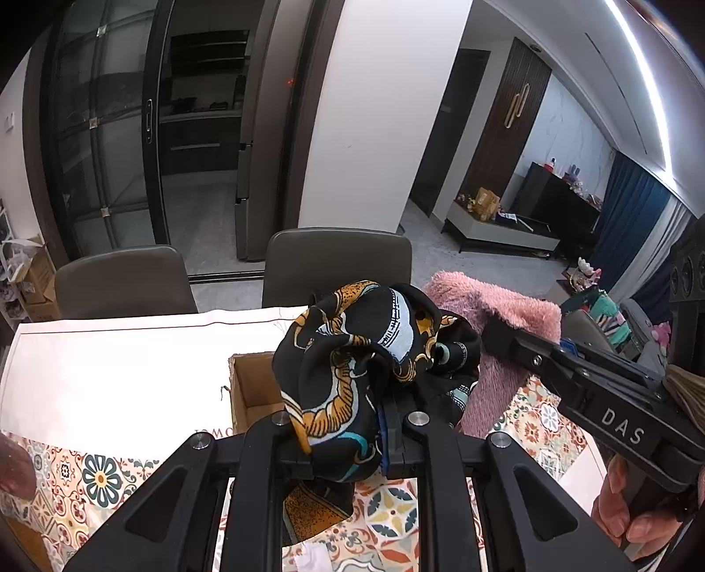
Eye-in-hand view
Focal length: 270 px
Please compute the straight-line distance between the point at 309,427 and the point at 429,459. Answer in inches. 1.4 in
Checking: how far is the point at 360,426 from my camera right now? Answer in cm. 7.5 cm
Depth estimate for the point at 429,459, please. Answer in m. 0.060 m
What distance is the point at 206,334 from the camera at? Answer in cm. 46.9 cm
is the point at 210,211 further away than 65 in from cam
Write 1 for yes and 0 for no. 1
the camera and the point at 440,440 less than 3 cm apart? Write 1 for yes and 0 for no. 0
